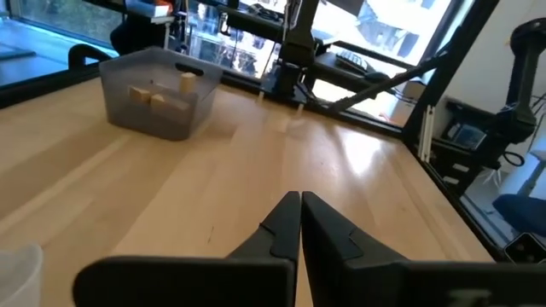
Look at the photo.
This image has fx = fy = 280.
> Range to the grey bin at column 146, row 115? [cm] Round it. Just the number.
40
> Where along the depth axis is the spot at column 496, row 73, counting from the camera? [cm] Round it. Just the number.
283
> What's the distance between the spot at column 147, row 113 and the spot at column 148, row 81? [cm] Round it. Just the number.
16
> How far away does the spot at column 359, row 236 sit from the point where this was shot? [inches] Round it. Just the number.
3
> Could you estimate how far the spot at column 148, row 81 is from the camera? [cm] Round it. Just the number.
52
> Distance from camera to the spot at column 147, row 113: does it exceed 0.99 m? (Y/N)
N.
